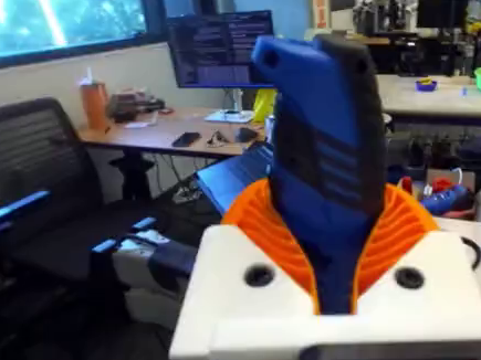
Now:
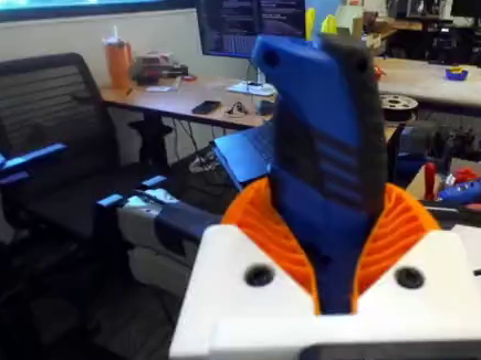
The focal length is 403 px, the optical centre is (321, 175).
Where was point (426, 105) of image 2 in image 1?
[400, 118]
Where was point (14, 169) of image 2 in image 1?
[0, 220]
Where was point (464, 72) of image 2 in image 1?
[434, 82]
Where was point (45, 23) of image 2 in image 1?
[18, 70]
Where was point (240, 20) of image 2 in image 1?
[212, 52]
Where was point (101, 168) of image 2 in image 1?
[84, 209]
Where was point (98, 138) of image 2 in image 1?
[80, 179]
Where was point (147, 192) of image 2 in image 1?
[139, 235]
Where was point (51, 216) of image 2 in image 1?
[37, 263]
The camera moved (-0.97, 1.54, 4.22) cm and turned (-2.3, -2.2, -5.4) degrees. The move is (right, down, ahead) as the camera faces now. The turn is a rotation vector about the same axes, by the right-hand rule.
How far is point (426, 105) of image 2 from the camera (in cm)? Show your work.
Match in image 1: (400, 118)
Lens distortion: small
Corrected for the turn = (400, 118) rotated by (2.3, 2.2, 5.4) degrees = (423, 109)
Parallax in y = 109 - 105 = 4 px, too small to triangulate
Depth ≈ 236.7 cm
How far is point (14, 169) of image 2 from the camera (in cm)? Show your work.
Match in image 1: (0, 220)
Lens distortion: small
Corrected for the turn = (0, 220) rotated by (2.3, 2.2, 5.4) degrees = (23, 174)
Parallax in x = 23 - 14 = 9 px, too small to triangulate
Depth ≈ 108.3 cm
